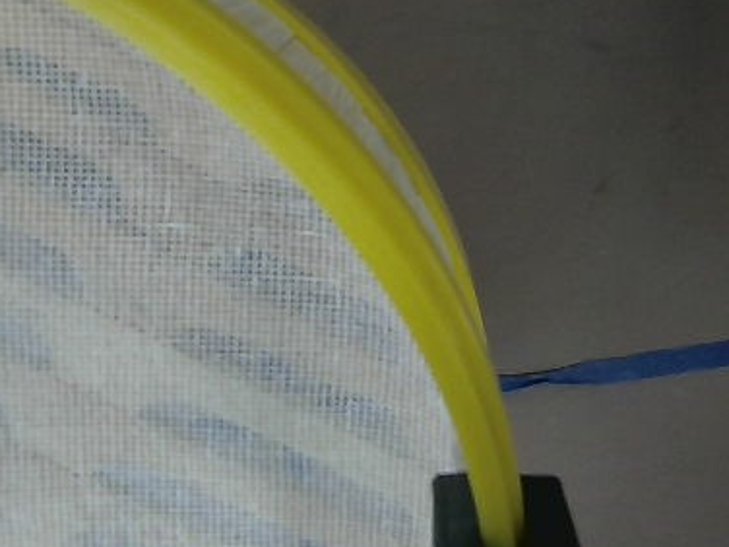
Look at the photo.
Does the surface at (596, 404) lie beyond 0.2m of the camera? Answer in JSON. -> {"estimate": true}
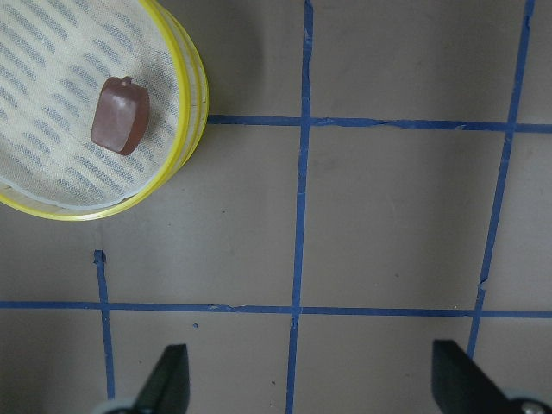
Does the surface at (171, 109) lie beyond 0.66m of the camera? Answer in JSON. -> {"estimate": false}
